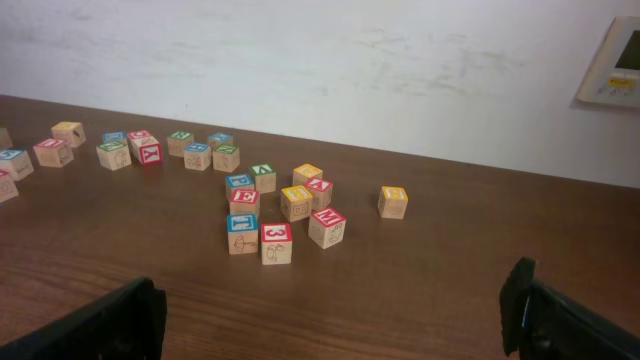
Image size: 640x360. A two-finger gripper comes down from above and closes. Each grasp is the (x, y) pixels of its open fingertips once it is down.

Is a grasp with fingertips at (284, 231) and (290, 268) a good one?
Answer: Yes

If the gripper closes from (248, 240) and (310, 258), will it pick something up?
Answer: No

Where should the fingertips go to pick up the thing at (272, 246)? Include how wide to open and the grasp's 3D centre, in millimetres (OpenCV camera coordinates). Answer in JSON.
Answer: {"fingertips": [[263, 266], [294, 238]], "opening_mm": 54, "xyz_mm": [-39, 78, 345]}

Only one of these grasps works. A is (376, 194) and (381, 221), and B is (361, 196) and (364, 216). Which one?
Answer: A

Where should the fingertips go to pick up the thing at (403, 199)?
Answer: [[374, 195], [405, 224]]

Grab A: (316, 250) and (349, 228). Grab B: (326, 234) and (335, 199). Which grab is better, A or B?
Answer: A

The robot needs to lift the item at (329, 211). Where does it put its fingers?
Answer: [[294, 224], [358, 242]]

